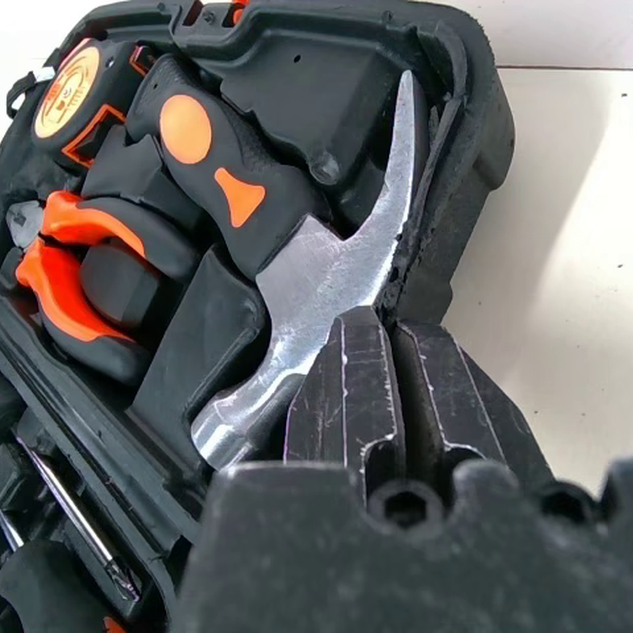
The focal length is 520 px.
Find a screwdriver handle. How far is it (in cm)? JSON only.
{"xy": [259, 198], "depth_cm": 14.6}
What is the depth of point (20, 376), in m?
0.181
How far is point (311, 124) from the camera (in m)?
0.146
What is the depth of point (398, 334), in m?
0.099
